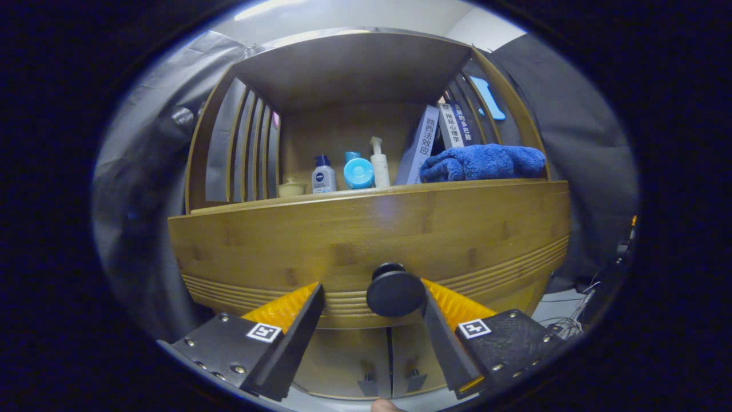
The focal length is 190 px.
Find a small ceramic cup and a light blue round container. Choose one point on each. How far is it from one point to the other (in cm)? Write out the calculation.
Small ceramic cup: at (292, 187), depth ≈ 42.8 cm
Light blue round container: at (358, 173), depth ≈ 18.6 cm
Offset across the image ≈ 18.0 cm
Depth offset = 42.8 - 18.6 = 24.2 cm
Straight-line distance = √(offset across the image² + depth offset²) = √(18.0² + 24.2²) = 30.2 cm
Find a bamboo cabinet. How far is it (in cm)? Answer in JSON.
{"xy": [366, 228], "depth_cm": 16.9}
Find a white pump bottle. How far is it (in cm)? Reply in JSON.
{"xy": [378, 163], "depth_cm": 47.2}
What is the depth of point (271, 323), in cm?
7.8
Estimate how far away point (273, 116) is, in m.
0.462
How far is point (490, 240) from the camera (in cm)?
17.3
